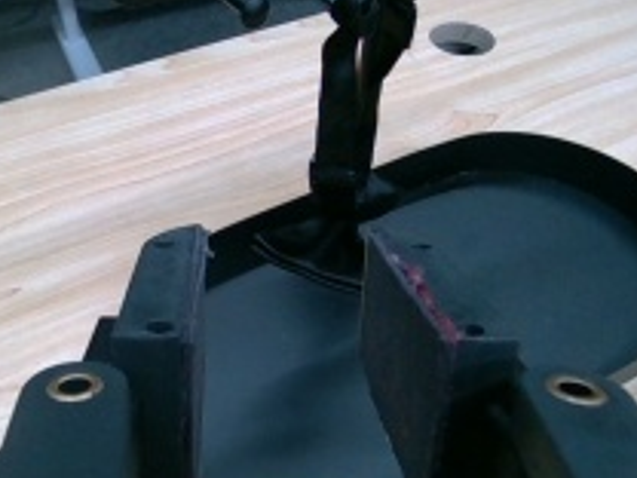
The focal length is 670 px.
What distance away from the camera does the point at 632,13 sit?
576mm

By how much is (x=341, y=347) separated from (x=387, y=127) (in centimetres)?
18.4

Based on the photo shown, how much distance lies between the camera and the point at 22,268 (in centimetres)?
35.0

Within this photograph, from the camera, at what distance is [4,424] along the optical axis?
28.7cm

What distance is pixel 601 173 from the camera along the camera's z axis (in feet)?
1.322

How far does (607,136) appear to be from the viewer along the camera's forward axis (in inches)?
18.22

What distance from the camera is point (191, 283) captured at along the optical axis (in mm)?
86

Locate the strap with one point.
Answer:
(359, 75)

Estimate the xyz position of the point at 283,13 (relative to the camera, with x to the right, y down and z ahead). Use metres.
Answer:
(-0.099, -0.607, 1.805)

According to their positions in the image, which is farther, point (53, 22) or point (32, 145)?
point (53, 22)

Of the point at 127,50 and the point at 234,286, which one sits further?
the point at 127,50

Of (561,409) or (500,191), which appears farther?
(500,191)

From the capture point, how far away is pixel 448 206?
0.403 metres

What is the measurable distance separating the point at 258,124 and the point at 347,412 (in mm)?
220

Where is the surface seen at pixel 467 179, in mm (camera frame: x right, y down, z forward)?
(88, -36, 419)

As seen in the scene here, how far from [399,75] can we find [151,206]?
216 mm

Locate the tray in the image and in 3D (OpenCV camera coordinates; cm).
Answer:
(565,231), at (13.6, -0.4, 39.7)

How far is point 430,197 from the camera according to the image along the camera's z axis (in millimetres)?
407

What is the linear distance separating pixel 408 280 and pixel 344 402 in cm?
23.0
